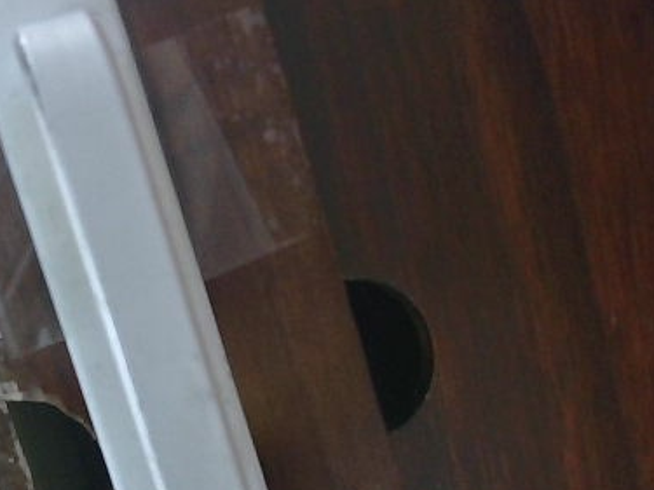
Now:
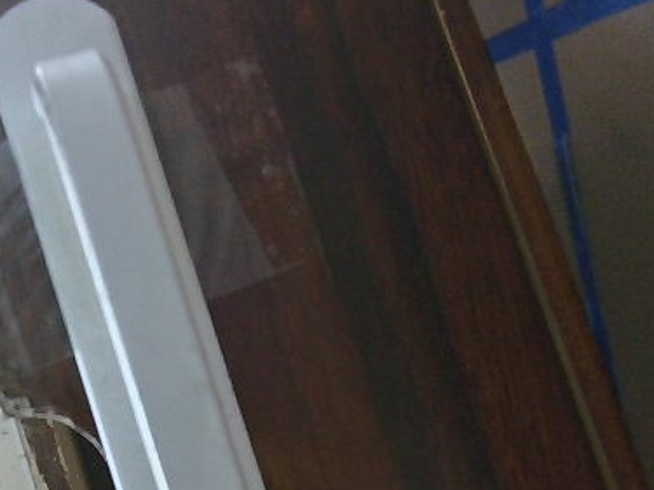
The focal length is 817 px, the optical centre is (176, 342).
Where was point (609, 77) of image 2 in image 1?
out of view
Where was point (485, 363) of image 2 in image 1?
[636, 311]
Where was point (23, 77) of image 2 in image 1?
moved
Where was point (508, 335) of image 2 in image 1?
out of view
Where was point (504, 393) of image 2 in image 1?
out of view
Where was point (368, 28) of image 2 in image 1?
out of view
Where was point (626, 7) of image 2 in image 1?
out of view
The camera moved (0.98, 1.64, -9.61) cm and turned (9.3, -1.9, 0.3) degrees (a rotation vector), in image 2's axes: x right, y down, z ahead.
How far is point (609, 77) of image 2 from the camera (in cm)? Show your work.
Match in image 1: out of view, so can't triangulate
Depth: about 24.9 cm
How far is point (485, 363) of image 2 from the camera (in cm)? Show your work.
Match in image 1: (636, 311)
Lens distortion: small
Without the rotation = (636, 311) rotated by (-9.3, 1.9, -0.3) degrees = (676, 442)
Shift in x = 676 - 485 = 191 px
Pixels from centre = 676 - 176 = 500 px
Depth = (focal length * move right - pixels from centre * move ahead) / shift = (817 * 0.98 - 500 * (-9.61)) / 191 = (800.66 - (-4805)) / 191 = 5605.66 / 191 = 29.3 cm
